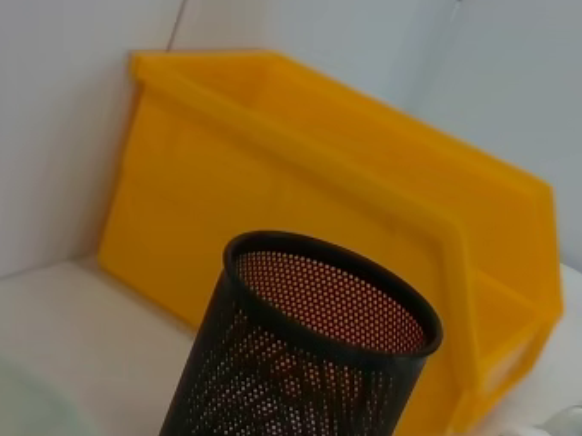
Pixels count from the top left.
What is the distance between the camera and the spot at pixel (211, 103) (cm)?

approx. 48.5 cm

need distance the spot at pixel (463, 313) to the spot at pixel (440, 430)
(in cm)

approx. 5.5 cm

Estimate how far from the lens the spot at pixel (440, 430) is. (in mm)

approx. 459 mm

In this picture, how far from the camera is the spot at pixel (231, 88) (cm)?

approx. 58.2 cm

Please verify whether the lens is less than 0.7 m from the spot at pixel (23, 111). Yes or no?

yes

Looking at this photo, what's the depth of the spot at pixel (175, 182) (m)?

approx. 0.508 m

